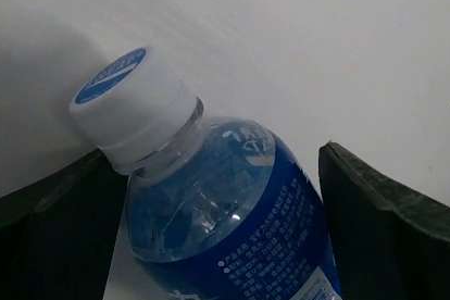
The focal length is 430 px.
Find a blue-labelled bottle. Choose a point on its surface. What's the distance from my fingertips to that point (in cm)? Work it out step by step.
Where the fingertips would meet: pixel (223, 151), depth ≈ 14.9 cm
Blue-labelled bottle: pixel (226, 240), depth ≈ 10.6 cm
Forward = object depth − fingertip depth = 10.6 − 14.9 = -4.3 cm
Right of the fingertips ≈ 0.3 cm
Down from the fingertips ≈ 1.8 cm
Straight-line distance = √(forward² + right² + down²) = √((-4.3)² + 0.3² + 1.8²) = 4.7 cm
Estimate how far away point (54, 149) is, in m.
0.136
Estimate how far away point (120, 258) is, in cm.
15.4
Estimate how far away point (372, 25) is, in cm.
23.7
